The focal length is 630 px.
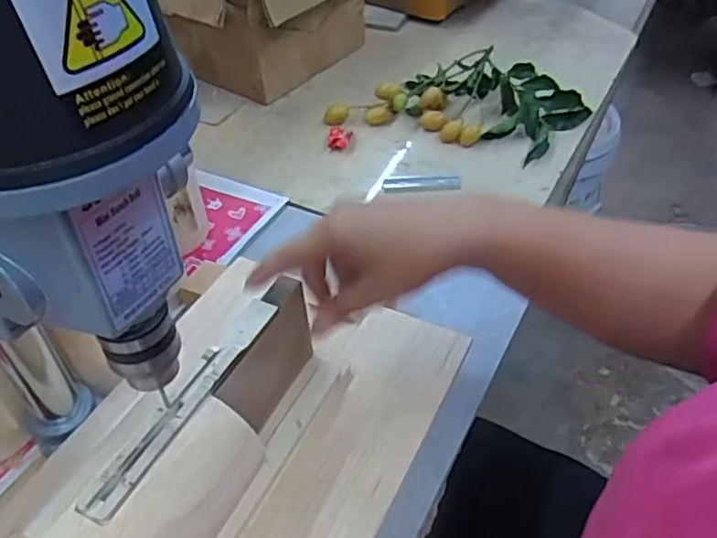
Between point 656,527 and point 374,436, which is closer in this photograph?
point 656,527

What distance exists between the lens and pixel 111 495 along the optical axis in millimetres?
295

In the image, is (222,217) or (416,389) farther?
(222,217)

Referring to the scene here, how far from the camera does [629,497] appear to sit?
253mm

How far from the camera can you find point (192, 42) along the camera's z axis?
791mm

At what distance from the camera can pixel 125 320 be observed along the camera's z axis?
9.62 inches

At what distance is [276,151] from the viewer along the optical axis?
2.319 feet

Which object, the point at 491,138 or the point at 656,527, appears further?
the point at 491,138

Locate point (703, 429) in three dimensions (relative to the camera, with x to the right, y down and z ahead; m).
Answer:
(0.129, 0.060, 0.234)

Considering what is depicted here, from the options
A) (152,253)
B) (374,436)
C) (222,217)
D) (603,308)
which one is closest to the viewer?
(152,253)

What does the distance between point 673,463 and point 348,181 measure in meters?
0.484

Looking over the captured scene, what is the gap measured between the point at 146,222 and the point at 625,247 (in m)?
0.260

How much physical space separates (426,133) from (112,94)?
57.4cm

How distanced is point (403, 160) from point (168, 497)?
0.464 meters

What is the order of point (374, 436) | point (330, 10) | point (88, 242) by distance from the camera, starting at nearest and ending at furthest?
point (88, 242)
point (374, 436)
point (330, 10)

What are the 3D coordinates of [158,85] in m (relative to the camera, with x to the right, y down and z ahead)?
(-0.060, -0.055, 0.188)

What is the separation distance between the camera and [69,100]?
16.7 centimetres

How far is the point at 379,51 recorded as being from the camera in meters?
0.897

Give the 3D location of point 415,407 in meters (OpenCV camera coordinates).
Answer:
(0.040, 0.096, 0.435)

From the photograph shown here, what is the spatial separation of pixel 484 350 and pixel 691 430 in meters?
0.250

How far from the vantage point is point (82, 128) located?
171 mm

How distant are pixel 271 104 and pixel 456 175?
258 millimetres

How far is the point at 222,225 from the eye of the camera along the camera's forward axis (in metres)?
0.623
